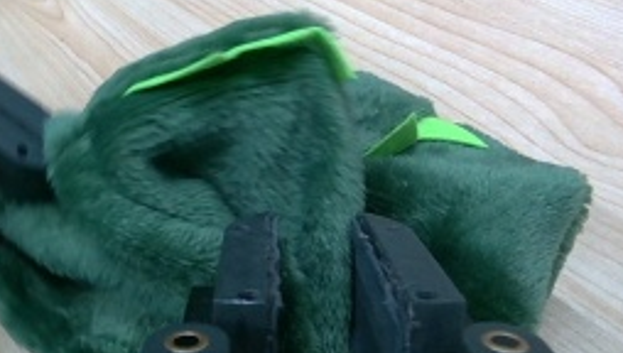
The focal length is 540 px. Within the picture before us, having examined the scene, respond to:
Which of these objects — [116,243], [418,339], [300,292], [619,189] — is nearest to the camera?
[418,339]

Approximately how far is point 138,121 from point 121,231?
2.4cm

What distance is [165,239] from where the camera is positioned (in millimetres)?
103

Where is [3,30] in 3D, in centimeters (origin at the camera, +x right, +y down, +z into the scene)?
(-22.0, -10.4, 37.2)

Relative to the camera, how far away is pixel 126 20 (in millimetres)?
337

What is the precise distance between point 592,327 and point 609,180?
56mm

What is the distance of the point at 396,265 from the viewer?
82mm

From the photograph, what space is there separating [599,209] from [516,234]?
0.277ft

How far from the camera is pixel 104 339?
12.6 cm

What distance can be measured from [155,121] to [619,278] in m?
0.144

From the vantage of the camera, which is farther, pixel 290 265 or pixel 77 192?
pixel 77 192

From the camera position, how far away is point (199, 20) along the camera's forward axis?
316mm

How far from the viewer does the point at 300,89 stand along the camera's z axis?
10.9 cm

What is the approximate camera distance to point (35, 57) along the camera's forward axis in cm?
33.6

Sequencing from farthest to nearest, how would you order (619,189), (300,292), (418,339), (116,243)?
(619,189) > (116,243) > (300,292) > (418,339)

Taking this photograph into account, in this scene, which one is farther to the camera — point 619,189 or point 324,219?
point 619,189

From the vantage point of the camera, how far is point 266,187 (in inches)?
4.35

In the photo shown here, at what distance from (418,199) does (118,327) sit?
3.04 inches

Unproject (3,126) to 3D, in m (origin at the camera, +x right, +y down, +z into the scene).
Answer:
(-0.081, -0.013, 0.135)

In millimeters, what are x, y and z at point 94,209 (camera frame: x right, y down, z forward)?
(-53, 8, 125)

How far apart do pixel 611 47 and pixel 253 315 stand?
0.215 m

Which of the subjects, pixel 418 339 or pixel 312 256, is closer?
pixel 418 339

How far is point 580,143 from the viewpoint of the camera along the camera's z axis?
0.202 meters
